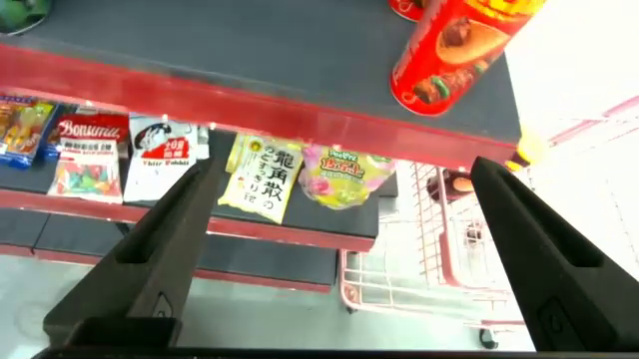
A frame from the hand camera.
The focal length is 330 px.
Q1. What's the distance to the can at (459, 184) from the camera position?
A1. 0.588 m

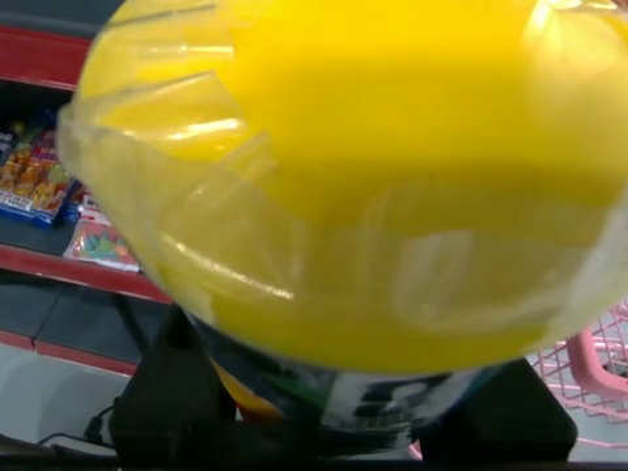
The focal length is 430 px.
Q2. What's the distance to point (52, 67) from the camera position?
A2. 0.332 m

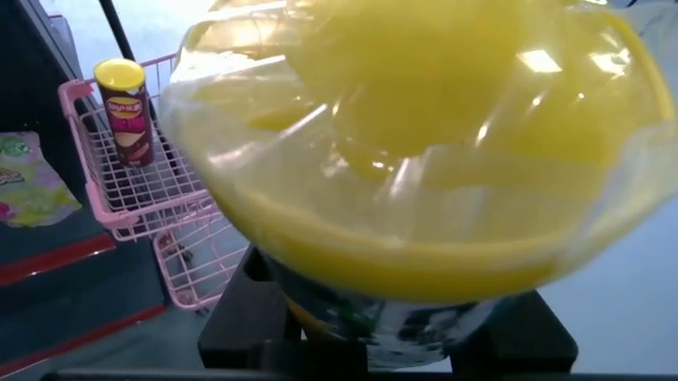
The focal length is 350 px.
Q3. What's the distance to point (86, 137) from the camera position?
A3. 0.635 m

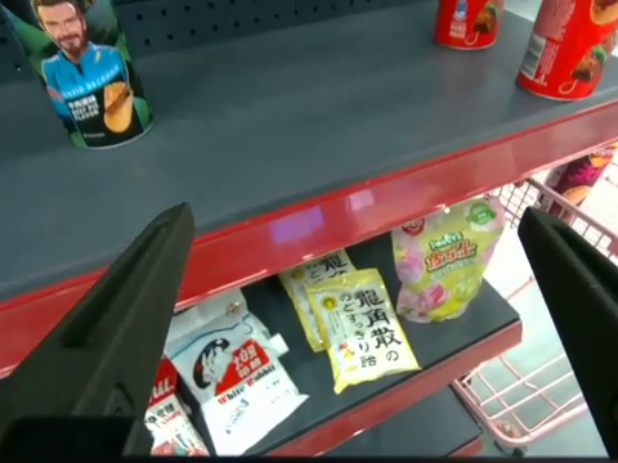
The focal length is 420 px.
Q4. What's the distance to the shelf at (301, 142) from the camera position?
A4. 0.319 m

